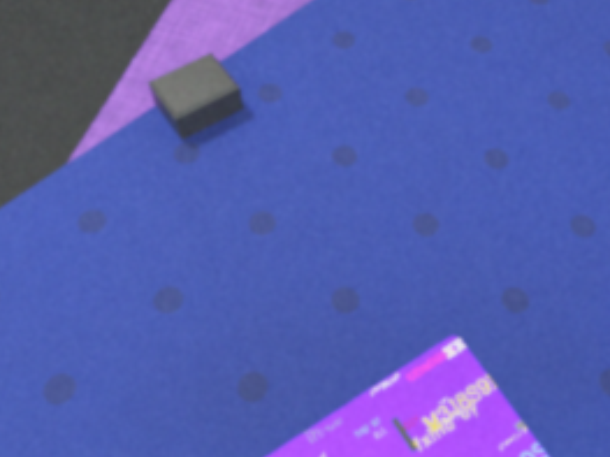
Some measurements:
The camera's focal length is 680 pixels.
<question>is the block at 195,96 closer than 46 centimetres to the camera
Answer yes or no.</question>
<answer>yes</answer>
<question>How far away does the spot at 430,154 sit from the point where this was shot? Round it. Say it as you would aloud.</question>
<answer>twenty-seven centimetres</answer>
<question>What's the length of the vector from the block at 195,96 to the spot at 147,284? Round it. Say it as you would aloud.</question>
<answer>seven centimetres</answer>
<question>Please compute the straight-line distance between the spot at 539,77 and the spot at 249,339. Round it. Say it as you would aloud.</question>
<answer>seventeen centimetres</answer>
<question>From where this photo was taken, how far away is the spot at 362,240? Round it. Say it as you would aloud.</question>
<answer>twenty-five centimetres</answer>
